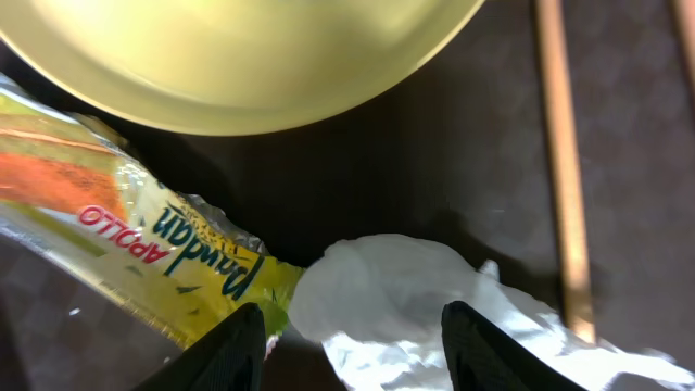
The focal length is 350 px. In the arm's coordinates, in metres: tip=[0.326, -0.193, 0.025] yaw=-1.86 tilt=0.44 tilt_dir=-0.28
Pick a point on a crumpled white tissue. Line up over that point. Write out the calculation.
Crumpled white tissue: at (392, 293)
Going straight down, the gripper lands at: (346, 314)
Offset right in the picture: about 0.013 m
Offset up in the picture: about 0.006 m
Picture right, in the arm's axes = (cos(yaw), sin(yaw)) = (cos(-1.86), sin(-1.86)) = (-0.285, -0.958)
Picture up, in the arm's axes = (-sin(yaw), cos(yaw)) = (0.958, -0.285)
Move = offset right * picture right + offset up * picture up = 0.013 * (-0.285, -0.958) + 0.006 * (0.958, -0.285) = (0.002, -0.014) m
Target = tip + move = (0.326, -0.193) + (0.002, -0.014) = (0.328, -0.207) m
Distance to move = sqrt(0.002^2 + (-0.014)^2) = 0.014 m
Already lined up (within 0.02 m)? 0.014 < 0.02, so yes
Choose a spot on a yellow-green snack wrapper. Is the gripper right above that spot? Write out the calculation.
Yellow-green snack wrapper: at (163, 244)
Going straight down, the gripper lands at: (346, 314)
Offset right in the picture: about -0.063 m
Offset up in the picture: about 0.017 m
Picture right, in the arm's axes = (cos(yaw), sin(yaw)) = (cos(-1.86), sin(-1.86)) = (-0.285, -0.958)
Picture up, in the arm's axes = (-sin(yaw), cos(yaw)) = (0.958, -0.285)
Move = offset right * picture right + offset up * picture up = -0.063 * (-0.285, -0.958) + 0.017 * (0.958, -0.285) = (0.034, 0.056) m
Target = tip + move = (0.326, -0.193) + (0.034, 0.056) = (0.360, -0.137) m
Distance to move = sqrt(0.034^2 + 0.056^2) = 0.066 m
Lined up (within 0.02 m)? 0.066 >= 0.02, so no
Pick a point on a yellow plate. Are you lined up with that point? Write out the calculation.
Yellow plate: at (240, 54)
Going straight down, the gripper lands at: (346, 314)
Offset right in the picture: about -0.038 m
Offset up in the picture: about 0.083 m
Picture right, in the arm's axes = (cos(yaw), sin(yaw)) = (cos(-1.86), sin(-1.86)) = (-0.285, -0.958)
Picture up, in the arm's axes = (-sin(yaw), cos(yaw)) = (0.958, -0.285)
Move = offset right * picture right + offset up * picture up = -0.038 * (-0.285, -0.958) + 0.083 * (0.958, -0.285) = (0.090, 0.013) m
Target = tip + move = (0.326, -0.193) + (0.090, 0.013) = (0.416, -0.180) m
Distance to move = sqrt(0.090^2 + 0.013^2) = 0.091 m
Lined up (within 0.02 m)? 0.091 >= 0.02, so no
